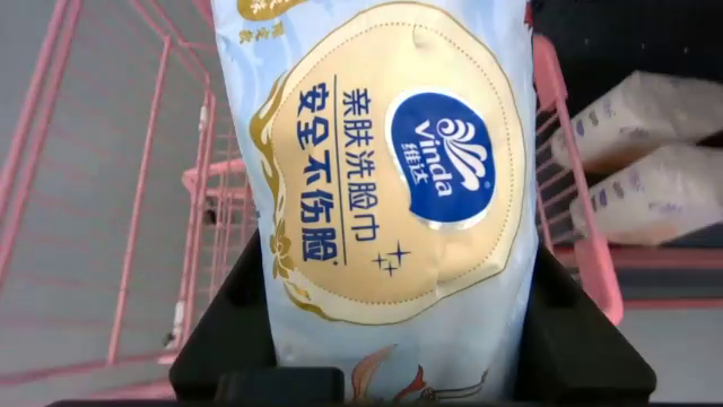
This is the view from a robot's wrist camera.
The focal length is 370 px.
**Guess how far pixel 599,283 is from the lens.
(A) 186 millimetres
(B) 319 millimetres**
(B)

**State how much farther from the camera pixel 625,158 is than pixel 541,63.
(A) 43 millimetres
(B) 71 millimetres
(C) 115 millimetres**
(C)

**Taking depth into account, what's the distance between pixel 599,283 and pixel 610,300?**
17 millimetres

